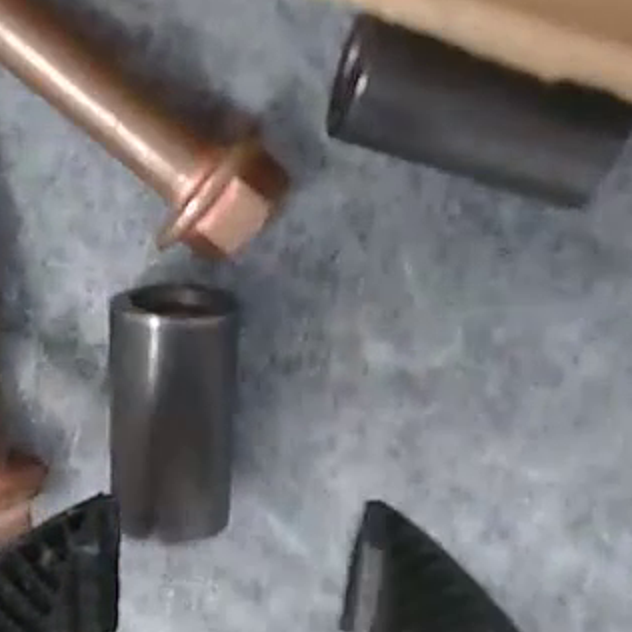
**Question:** need width of the sleeve
[millimeters] Format: JSON
**Answer:** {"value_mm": 17}

**Question:** What's the span of the sleeve along its longest direction? [millimeters] Format: JSON
**Answer:** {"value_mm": 37}

